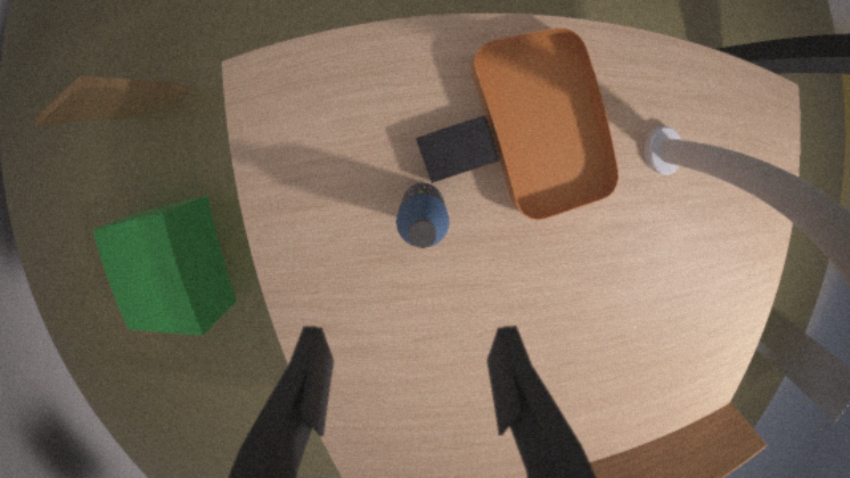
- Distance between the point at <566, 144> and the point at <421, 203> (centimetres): 27.8
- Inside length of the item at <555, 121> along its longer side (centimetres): 27.8
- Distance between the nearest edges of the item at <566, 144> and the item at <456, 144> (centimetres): 0.6
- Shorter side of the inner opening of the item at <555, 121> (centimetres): 18.3
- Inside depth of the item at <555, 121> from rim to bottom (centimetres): 3.6
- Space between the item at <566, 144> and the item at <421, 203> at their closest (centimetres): 10.3
